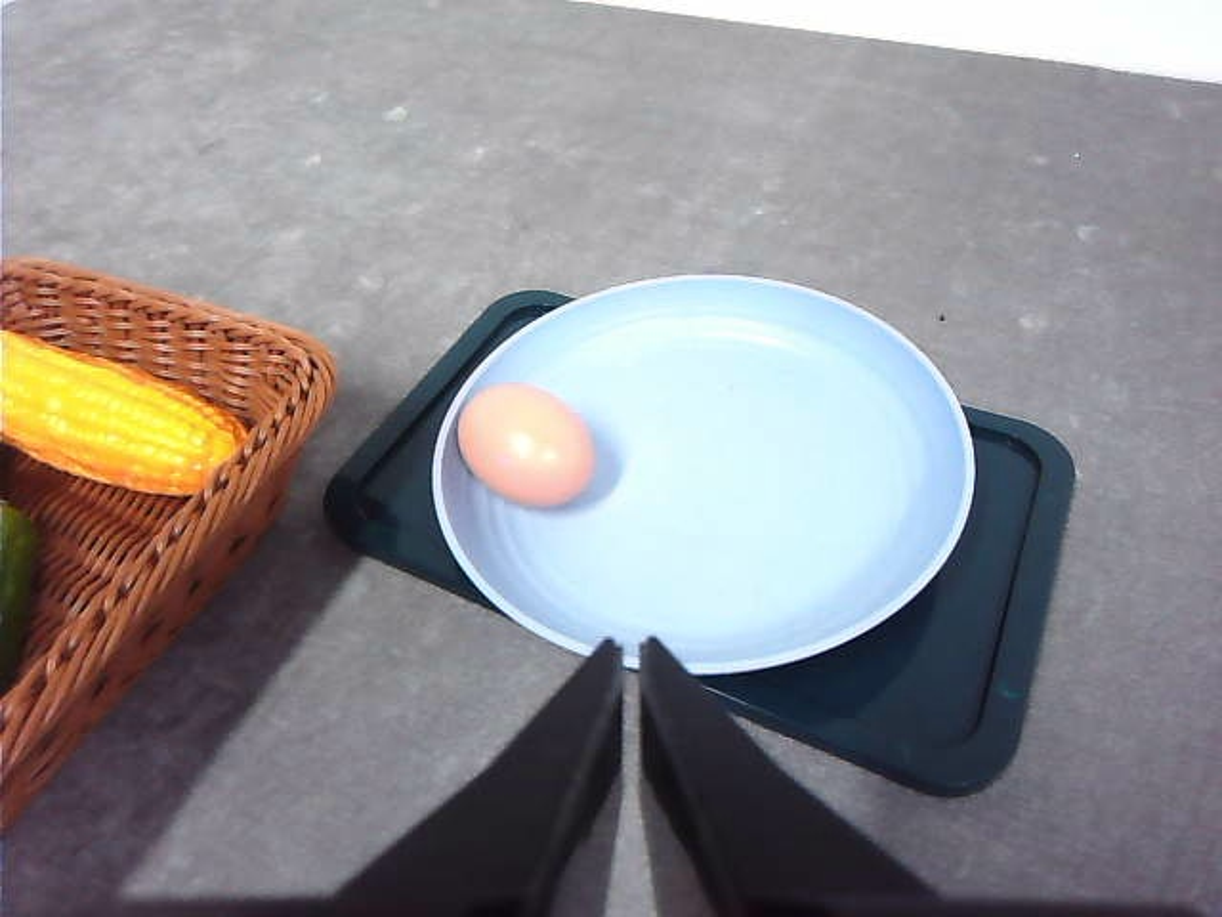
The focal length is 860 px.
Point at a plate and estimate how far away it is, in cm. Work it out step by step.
Position in the image: (778, 495)
Endpoints: (432, 474), (972, 474)
Apparent size = 972 - 432 = 540 px
Physical size: about 19.3 cm
Distance = focal length * physical size / apparent size = 860 * 19.3 / 540 = 30.7 cm
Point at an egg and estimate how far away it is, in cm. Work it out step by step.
Position in the image: (524, 440)
Endpoints: (475, 394), (577, 496)
Apparent size = sqrt((577 - 475)^2 + (496 - 394)^2) = 144 px
Physical size: about 5.4 cm
Distance = focal length * physical size / apparent size = 860 * 5.4 / 144 = 32.2 cm
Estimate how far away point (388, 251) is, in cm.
46.7
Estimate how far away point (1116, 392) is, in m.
0.375
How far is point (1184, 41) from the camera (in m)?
0.544
